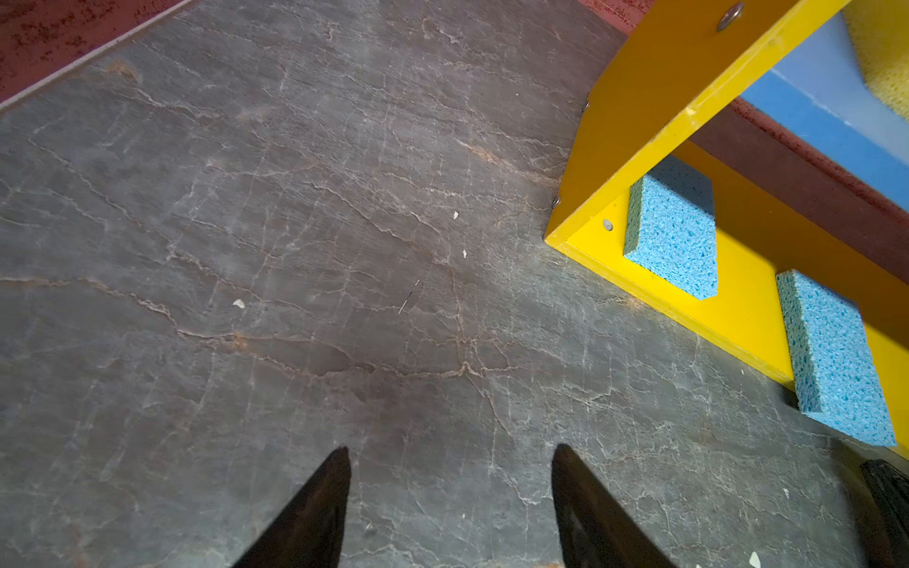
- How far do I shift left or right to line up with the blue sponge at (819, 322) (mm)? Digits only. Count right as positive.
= 313
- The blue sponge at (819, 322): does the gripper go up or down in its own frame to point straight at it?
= down
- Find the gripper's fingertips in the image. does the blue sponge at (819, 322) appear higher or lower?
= higher
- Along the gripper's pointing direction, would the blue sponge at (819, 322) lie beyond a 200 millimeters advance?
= no
